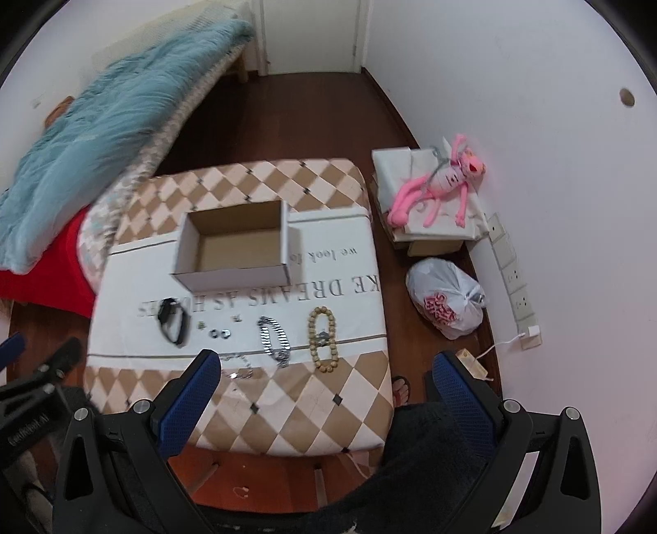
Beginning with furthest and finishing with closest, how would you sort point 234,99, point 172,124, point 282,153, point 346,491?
point 234,99
point 282,153
point 172,124
point 346,491

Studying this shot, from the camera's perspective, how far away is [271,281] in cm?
38.5

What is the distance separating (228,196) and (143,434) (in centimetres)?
50.8

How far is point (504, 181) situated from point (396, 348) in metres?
0.66

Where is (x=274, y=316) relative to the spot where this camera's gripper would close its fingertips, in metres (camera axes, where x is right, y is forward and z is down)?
(-0.081, 0.254, 0.020)

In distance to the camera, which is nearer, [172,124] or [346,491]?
[346,491]

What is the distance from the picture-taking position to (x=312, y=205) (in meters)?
0.48

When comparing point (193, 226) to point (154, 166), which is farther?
point (154, 166)

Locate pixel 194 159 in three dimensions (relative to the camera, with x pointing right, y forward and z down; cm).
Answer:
(-75.5, 118.5, -68.3)

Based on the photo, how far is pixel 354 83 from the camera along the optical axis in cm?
167.3

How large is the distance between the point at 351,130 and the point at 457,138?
2.566ft

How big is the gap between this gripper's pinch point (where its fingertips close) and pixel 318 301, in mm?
267

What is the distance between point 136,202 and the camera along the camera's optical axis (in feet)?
1.57

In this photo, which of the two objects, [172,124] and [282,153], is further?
[282,153]

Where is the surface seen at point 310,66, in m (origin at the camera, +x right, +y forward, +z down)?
(-0.145, 1.706, -1.943)

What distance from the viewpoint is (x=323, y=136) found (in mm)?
1282

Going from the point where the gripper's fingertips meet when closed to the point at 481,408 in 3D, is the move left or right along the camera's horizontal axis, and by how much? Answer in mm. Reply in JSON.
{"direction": "right", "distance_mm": 51}

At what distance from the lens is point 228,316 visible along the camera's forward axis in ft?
1.24

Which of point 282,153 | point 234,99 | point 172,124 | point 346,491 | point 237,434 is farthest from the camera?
point 234,99

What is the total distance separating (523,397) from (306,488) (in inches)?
29.08

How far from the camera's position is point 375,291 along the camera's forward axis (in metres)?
0.41

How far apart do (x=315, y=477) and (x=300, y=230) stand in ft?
2.16

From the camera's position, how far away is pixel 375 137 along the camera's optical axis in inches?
51.42

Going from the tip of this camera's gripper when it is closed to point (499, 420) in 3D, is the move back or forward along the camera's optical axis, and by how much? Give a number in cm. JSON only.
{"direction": "back", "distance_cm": 7.2}

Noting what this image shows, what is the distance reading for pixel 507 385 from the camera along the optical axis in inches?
25.04

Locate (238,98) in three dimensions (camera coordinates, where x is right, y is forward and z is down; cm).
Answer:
(-68.1, 151.1, -140.5)

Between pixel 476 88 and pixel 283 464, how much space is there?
4.606 feet
